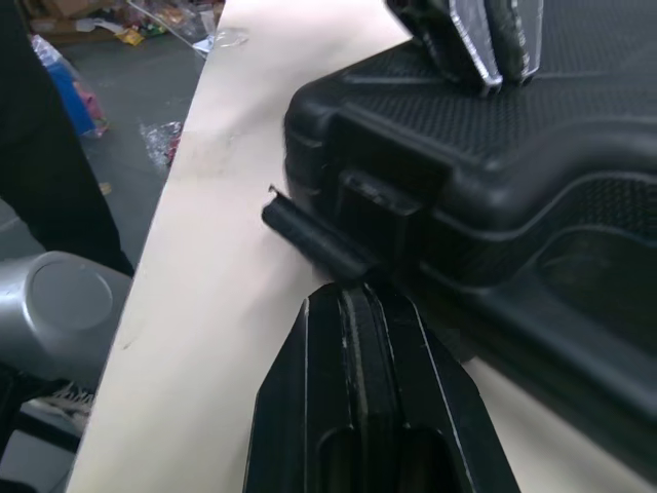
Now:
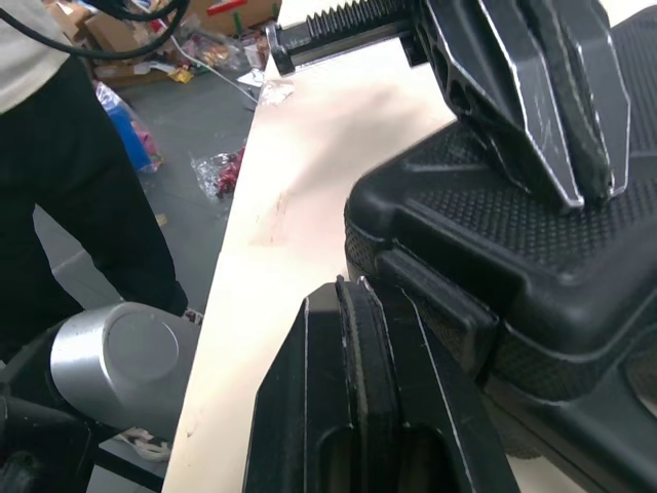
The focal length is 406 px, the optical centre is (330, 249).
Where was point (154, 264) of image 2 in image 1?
[96, 231]
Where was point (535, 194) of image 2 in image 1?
[460, 82]
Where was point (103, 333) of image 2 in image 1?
[26, 279]
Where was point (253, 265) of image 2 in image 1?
[188, 193]
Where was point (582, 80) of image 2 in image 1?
out of view
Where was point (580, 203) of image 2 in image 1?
[498, 83]
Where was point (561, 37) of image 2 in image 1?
out of view
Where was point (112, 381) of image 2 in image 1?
[36, 329]
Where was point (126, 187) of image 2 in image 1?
[64, 145]
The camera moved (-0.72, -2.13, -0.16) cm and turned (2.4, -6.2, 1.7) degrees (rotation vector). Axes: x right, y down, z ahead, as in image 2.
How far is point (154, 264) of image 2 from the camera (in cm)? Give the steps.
In image 1: (96, 231)
Lens distortion: small
Corrected for the turn = (96, 231) rotated by (-2.4, 6.2, -1.7) degrees = (151, 254)
Disparity in y = 254 - 264 = -10 px
Pixels from centre = 254 - 249 = 5 px
Depth = (focal length * move down - pixels from centre * move ahead) / disparity = (406 * (-2.13) - 5 * (-0.16)) / (-10) = (-864.78 - (-0.8)) / (-10) = -863.98 / (-10) = 86.4 cm
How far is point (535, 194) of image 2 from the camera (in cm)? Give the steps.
In image 1: (460, 82)
Lens distortion: small
Corrected for the turn = (460, 82) rotated by (-2.4, 6.2, -1.7) degrees = (503, 91)
Disparity in y = 91 - 194 = -103 px
Pixels from centre = 91 - 249 = -158 px
Depth = (focal length * move down - pixels from centre * move ahead) / disparity = (406 * (-2.13) - (-158) * (-0.16)) / (-103) = (-864.78 - 25.28) / (-103) = -890.06 / (-103) = 8.6 cm
